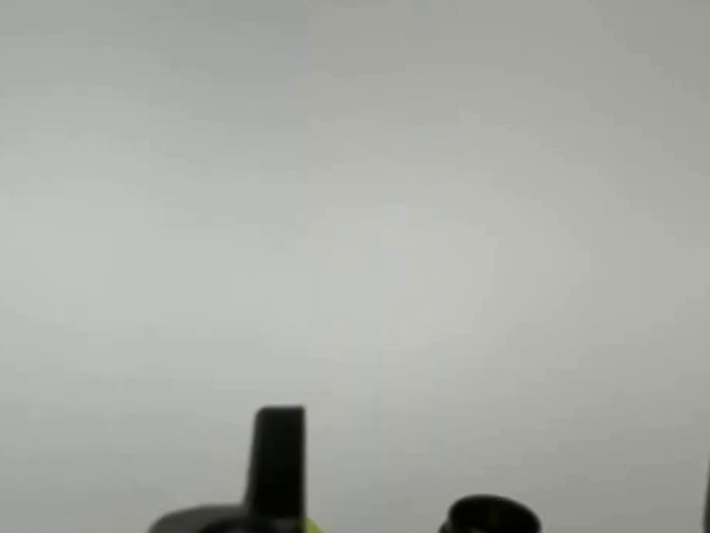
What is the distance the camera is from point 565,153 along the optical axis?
0.433 meters

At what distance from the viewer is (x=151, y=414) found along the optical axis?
0.318 m

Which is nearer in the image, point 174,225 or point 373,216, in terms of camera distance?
point 174,225

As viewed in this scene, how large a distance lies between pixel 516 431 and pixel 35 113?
18.8 centimetres

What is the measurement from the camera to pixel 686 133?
45.8cm

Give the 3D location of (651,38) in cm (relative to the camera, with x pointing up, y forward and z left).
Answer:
(9.6, 48.9, -12.5)

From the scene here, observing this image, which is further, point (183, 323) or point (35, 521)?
point (183, 323)

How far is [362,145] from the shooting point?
1.329 ft

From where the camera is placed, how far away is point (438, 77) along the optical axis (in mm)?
439

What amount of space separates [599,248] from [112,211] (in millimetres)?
173

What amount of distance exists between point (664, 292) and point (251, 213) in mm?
150

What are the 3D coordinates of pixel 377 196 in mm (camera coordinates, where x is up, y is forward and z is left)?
(24, 393, -8)

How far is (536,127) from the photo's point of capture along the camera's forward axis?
0.436 m

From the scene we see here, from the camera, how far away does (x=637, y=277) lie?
1.326ft

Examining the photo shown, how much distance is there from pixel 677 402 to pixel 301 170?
0.149 m

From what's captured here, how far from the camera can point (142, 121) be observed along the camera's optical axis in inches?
15.08

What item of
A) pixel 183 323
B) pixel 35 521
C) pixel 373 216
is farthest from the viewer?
pixel 373 216

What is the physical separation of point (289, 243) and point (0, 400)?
10.8 centimetres

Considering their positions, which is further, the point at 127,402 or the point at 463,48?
the point at 463,48

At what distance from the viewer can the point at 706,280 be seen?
413 millimetres

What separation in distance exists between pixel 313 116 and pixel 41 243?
0.372ft

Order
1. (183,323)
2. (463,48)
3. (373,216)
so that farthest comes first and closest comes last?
1. (463,48)
2. (373,216)
3. (183,323)

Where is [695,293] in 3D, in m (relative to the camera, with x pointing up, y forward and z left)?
(-0.010, 0.408, -0.122)
